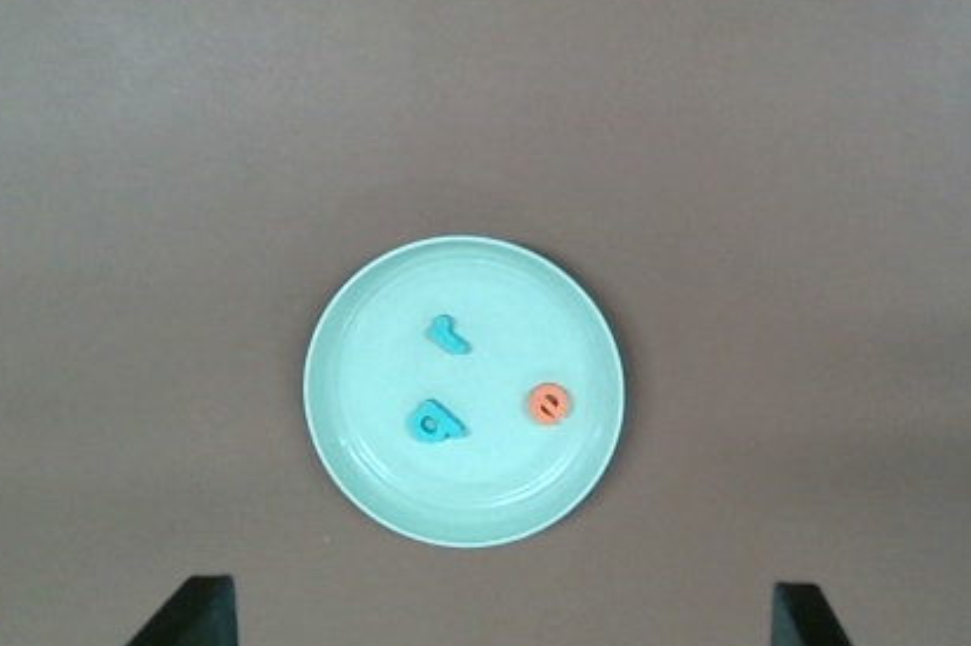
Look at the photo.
The breadth of the green plate is about 199 mm.
The green plate sits 580 mm from the camera.
